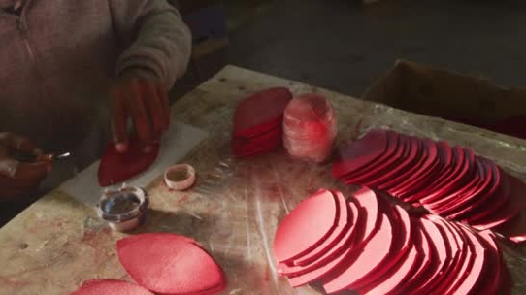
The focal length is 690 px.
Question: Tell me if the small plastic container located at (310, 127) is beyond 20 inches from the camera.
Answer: yes

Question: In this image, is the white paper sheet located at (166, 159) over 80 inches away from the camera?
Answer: no

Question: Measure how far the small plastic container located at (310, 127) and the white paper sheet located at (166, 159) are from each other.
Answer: A string stretched from the small plastic container located at (310, 127) to the white paper sheet located at (166, 159) would measure 8.5 inches.

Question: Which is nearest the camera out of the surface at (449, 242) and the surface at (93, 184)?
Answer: Depth-wise, of the surface at (449, 242) and the surface at (93, 184), the nearer is the surface at (449, 242).

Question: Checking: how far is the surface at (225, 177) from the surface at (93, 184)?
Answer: From the surface at (225, 177) to the surface at (93, 184) it is 7.3 inches.

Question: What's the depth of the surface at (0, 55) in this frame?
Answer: The camera sees the surface at (0, 55) at a depth of 39.8 inches.

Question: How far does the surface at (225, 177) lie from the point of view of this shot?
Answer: The surface at (225, 177) lies at roughly 37.6 inches from the camera.

